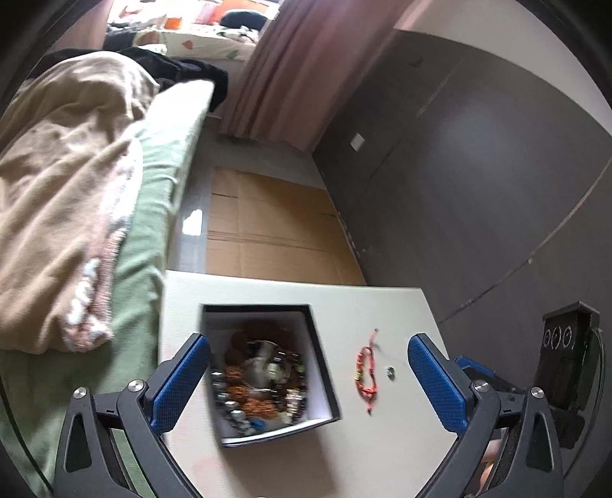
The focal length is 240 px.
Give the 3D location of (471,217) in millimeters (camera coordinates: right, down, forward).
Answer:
(542, -162, 630)

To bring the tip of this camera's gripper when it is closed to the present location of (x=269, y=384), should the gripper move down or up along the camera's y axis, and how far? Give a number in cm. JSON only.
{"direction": "down", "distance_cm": 7.0}

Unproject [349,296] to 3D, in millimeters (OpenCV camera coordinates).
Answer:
(61, 44, 340)

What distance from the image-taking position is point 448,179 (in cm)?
70.4

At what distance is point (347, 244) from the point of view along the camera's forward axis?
1.173m

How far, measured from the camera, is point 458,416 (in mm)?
56

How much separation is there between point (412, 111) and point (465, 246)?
66.7 cm

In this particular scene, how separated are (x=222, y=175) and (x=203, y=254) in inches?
20.10

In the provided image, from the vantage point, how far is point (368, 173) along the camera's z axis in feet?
3.566

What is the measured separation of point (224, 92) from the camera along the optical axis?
843 millimetres

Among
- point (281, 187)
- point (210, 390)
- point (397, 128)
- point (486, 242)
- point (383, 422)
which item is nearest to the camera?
point (210, 390)

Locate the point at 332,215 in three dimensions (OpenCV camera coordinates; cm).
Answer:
(13.4, -27.9, 126.6)

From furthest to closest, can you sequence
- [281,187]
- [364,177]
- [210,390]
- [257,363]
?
[281,187]
[364,177]
[257,363]
[210,390]

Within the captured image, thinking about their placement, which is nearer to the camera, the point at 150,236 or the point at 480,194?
the point at 150,236

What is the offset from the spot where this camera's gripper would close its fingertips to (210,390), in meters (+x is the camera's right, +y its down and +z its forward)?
(-0.072, 0.058, 0.018)

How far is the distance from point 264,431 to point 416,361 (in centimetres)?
16.4

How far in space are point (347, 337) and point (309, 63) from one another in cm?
141.4

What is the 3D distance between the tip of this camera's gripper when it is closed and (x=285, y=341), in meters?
0.106

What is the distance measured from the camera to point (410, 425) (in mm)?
250

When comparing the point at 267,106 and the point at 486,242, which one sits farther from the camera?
the point at 267,106

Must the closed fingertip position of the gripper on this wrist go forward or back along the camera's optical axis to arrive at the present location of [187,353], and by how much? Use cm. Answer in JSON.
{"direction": "back", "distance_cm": 4.4}

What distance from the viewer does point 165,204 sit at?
309 mm

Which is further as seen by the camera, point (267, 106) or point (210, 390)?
point (267, 106)

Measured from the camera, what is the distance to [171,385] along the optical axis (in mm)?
68

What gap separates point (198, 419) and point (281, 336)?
11.8cm

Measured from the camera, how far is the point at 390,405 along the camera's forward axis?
259 millimetres

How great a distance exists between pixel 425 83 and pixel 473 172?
21.23 inches
